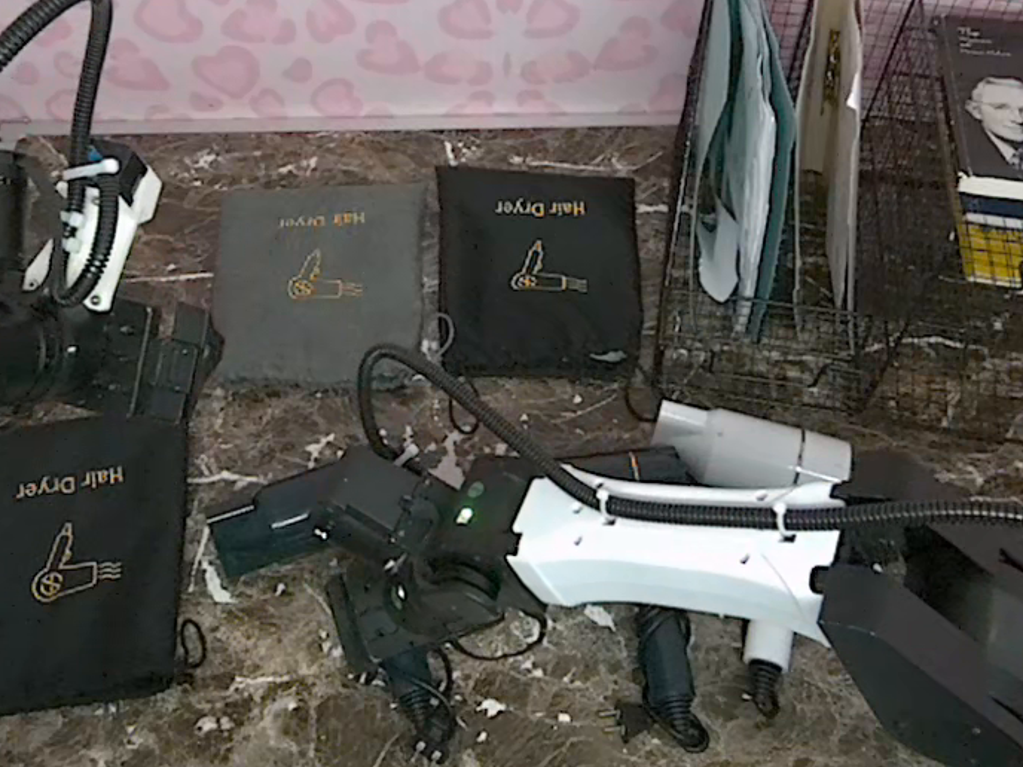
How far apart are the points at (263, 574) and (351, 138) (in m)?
0.501
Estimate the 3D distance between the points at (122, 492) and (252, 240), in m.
0.296
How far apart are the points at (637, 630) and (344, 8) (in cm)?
66.9
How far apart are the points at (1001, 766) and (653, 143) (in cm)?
80.9
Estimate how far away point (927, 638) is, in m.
0.479
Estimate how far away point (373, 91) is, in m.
1.247
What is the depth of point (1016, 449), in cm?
97.9
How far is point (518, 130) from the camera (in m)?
1.240
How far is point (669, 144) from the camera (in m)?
1.232
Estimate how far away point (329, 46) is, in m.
1.200
